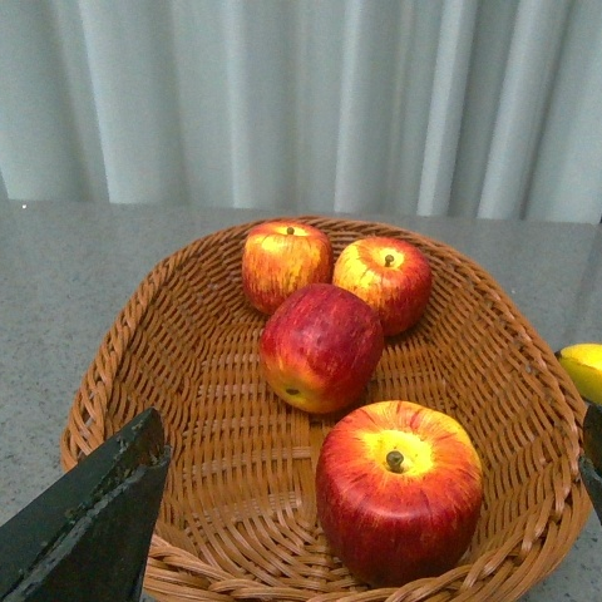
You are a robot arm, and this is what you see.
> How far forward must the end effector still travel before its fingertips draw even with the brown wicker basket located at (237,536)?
Approximately 6.8 centimetres.
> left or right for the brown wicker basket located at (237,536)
Left.
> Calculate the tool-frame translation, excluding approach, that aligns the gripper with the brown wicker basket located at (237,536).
Left 4.6 centimetres, down 13.4 centimetres.
